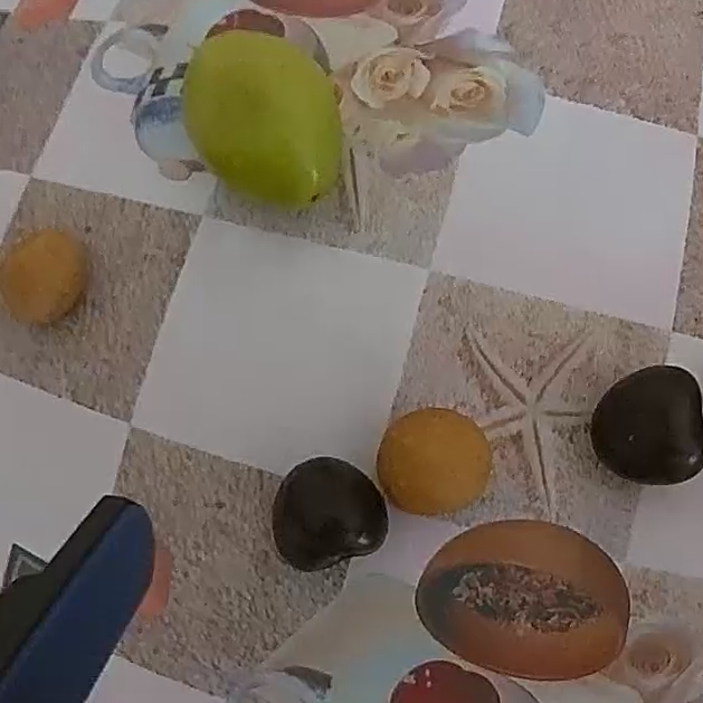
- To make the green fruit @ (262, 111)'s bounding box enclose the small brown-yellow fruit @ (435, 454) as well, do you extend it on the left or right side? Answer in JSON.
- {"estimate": "right"}
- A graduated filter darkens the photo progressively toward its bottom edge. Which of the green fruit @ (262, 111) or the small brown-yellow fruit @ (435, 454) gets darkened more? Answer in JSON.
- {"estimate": "the small brown-yellow fruit"}
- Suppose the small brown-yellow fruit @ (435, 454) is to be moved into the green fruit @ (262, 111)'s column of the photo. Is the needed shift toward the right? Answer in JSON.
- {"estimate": "no"}
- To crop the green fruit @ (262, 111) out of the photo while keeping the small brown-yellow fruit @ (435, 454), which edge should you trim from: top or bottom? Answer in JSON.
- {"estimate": "top"}
